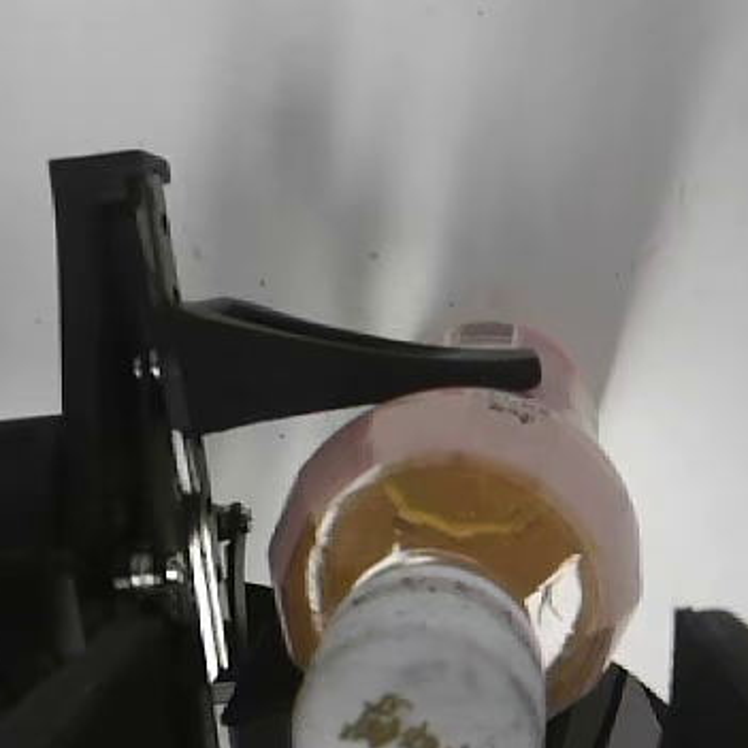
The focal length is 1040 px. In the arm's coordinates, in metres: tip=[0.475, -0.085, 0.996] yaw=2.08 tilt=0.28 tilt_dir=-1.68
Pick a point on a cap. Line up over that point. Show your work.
Cap: pixel (420, 732)
Going straight down, the gripper lands at: (421, 689)
Gap right in the picture ≈ 0.000 m
Gap up in the picture ≈ -0.004 m
Picture right, in the arm's axes = (cos(yaw), sin(yaw)) = (cos(2.08), sin(2.08)) = (-0.487, 0.873)
Picture up, in the arm's axes = (-sin(yaw), cos(yaw)) = (-0.873, -0.487)
Move = gap right × picture right + gap up × picture up = 0.000 × (-0.487, 0.873) + (-0.004) × (-0.873, -0.487) = (0.003, 0.002) m
New position = tip + move = (0.475, -0.085) + (0.003, 0.002) = (0.478, -0.083) m
Length of the move = √(0.003² + 0.002²) = 0.004 m
Lined up already (within 0.02 m)? 0.004 < 0.02, so yes
